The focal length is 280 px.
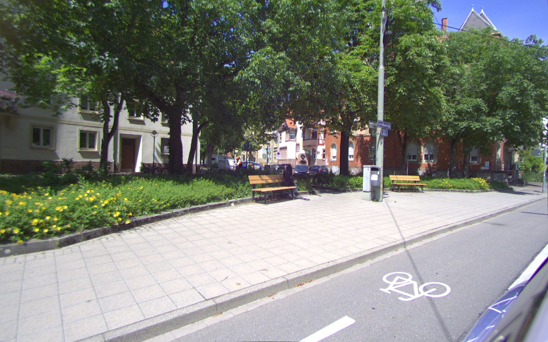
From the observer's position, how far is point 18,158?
1963cm

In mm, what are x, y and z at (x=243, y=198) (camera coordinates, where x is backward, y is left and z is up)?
(-8710, 839, -923)

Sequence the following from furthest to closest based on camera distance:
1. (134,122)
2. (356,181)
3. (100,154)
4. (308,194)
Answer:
(134,122), (100,154), (356,181), (308,194)

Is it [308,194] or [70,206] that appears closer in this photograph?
[70,206]

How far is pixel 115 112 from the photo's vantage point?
21.1 meters

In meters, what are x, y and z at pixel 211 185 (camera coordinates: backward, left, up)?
(-8.61, 1.78, -0.51)

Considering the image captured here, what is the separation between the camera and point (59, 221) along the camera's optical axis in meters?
4.39

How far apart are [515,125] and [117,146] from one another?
29.4 metres

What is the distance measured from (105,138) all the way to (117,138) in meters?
4.28

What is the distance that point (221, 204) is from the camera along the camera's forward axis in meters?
7.84

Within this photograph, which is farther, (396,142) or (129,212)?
(396,142)

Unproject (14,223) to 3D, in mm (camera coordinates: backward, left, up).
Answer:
(-3968, 3584, -754)

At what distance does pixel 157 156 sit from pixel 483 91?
26.9m

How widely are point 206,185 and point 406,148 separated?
2994 cm

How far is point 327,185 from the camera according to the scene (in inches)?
601

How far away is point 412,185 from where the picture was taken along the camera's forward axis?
1592cm

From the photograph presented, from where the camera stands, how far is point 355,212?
798 cm

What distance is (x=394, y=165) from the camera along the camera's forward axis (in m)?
35.8

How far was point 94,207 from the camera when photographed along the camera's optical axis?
4.97m

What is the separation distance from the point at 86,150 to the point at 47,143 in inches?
101

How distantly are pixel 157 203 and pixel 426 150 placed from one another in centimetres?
3680

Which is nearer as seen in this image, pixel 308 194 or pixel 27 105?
pixel 308 194

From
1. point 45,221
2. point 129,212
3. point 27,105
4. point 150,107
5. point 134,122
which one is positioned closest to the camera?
point 45,221
